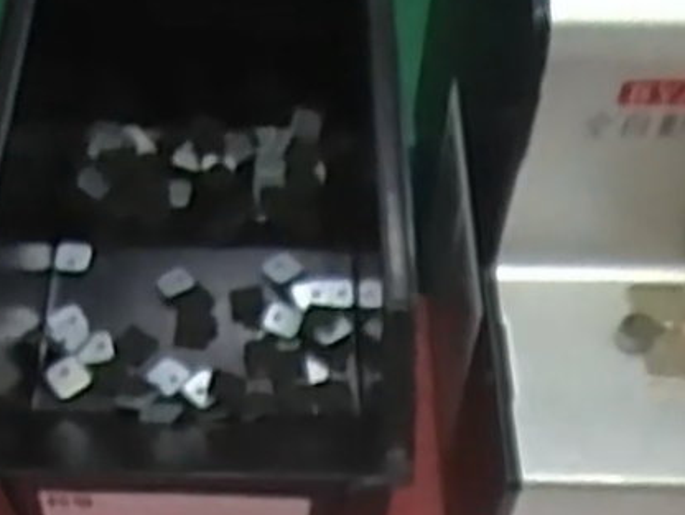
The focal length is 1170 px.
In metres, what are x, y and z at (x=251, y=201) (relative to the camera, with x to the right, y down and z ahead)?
(-0.029, -0.017, 0.367)

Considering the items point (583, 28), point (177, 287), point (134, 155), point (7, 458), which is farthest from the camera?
point (134, 155)

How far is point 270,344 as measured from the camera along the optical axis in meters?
0.33

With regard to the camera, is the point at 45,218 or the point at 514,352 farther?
the point at 45,218

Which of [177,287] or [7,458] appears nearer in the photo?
[7,458]

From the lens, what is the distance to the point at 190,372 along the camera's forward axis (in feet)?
1.05

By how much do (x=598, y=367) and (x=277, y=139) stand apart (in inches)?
6.59

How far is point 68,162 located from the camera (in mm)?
366

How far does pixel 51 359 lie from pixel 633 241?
0.517 feet

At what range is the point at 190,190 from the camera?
1.207ft

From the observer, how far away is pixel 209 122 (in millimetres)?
387

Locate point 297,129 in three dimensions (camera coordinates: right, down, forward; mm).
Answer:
(-15, -41, 383)

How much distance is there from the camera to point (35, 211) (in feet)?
1.16

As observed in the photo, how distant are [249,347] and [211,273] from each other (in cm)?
3.0

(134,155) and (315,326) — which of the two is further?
(134,155)

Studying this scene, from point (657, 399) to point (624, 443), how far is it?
0.01m

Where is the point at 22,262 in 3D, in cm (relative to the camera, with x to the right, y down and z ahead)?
(-9.5, 0.1, 34.2)

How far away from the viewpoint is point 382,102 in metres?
0.30

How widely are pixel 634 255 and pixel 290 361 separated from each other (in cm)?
10.4

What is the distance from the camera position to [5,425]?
0.31 metres

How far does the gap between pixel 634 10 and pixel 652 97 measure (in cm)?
1.7

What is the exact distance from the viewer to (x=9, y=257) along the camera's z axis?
0.34 meters

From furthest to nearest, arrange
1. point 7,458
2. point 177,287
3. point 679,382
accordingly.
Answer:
point 177,287, point 7,458, point 679,382
